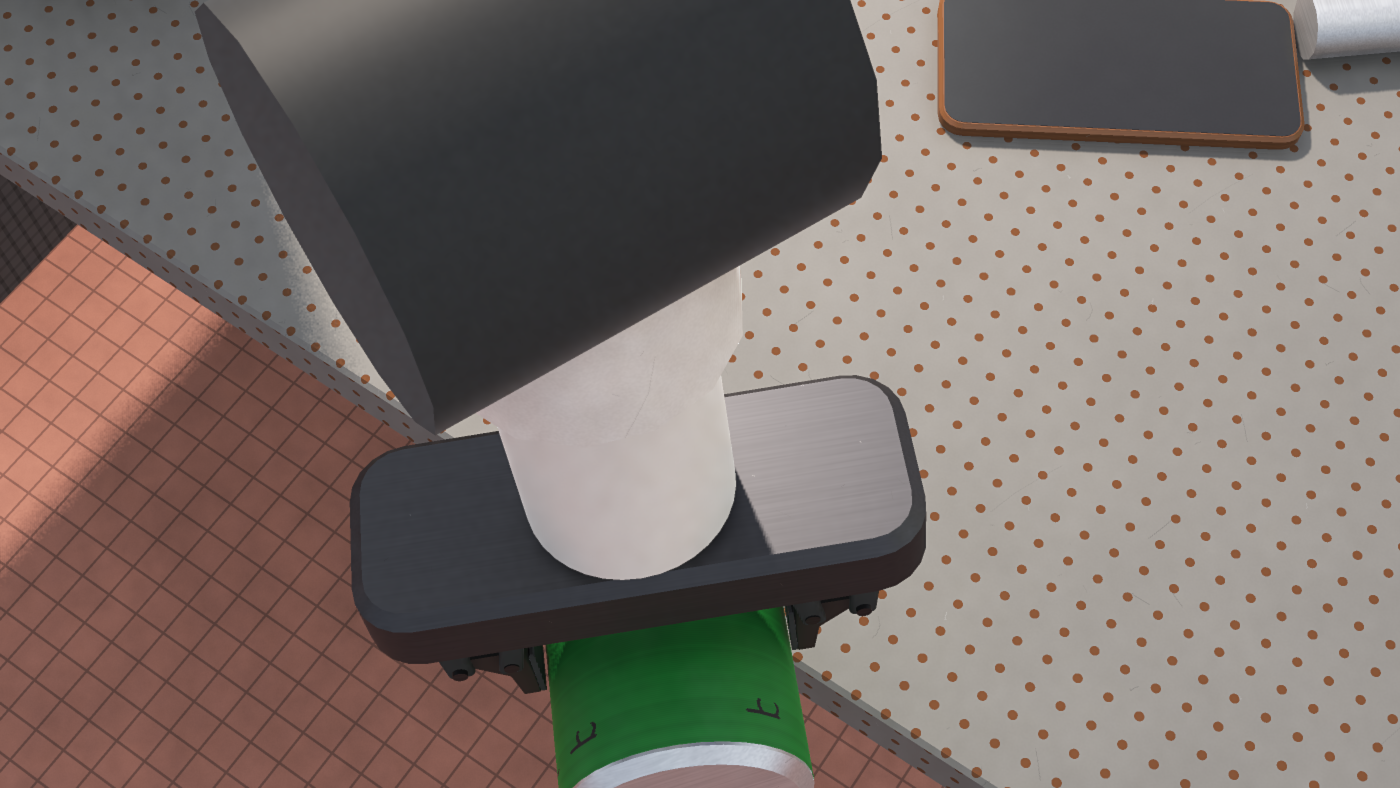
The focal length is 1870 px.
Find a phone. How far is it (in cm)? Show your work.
Pixel: (1121, 71)
Opposite edges: (938, 74), (1298, 74)
Size in pixels = 1298 − 938 = 360 px
Real size ≈ 14.6 cm
Depth = focal length × real size / size in pixels = 1870 × 14.6 / 360 = 75.8 cm
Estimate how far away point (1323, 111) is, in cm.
75.9
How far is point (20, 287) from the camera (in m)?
1.528
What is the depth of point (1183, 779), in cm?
63.7
